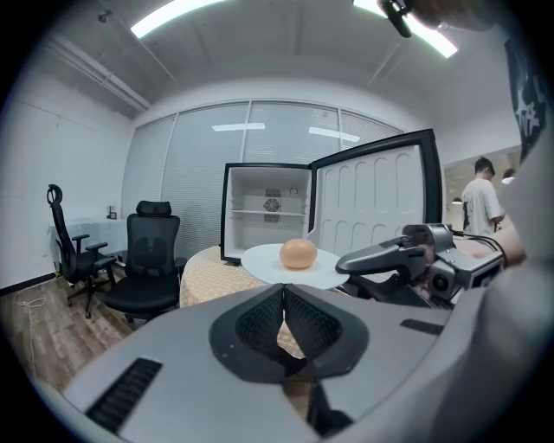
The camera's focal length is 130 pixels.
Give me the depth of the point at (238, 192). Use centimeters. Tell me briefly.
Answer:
From where the picture was taken, the point at (238, 192) is about 66.6 cm away.
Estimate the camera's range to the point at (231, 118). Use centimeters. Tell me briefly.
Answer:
The range from the camera to the point at (231, 118) is 128.4 cm.
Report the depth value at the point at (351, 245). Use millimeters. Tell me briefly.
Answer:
The distance between the lens and the point at (351, 245) is 355 mm.
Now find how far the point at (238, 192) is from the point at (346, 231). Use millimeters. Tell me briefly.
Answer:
From the point at (346, 231) to the point at (238, 192) it is 544 mm.
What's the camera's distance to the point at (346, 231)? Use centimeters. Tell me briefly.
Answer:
From the lens, the point at (346, 231) is about 37.4 cm away.
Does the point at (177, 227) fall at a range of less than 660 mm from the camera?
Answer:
no
